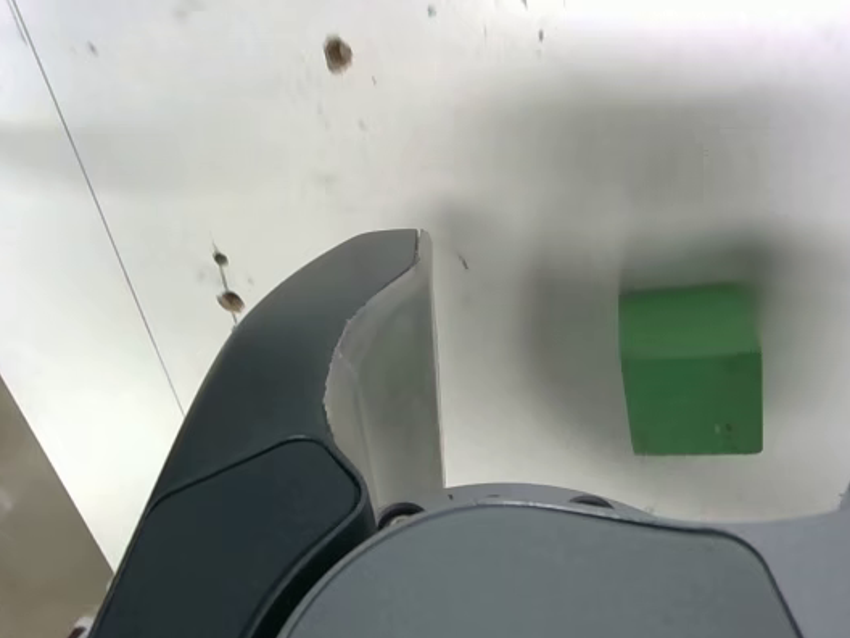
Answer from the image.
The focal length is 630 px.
length estimate for the green cube located at column 691, row 347 ... 2 inches
the green cube located at column 691, row 347 depth estimate ... 7 inches
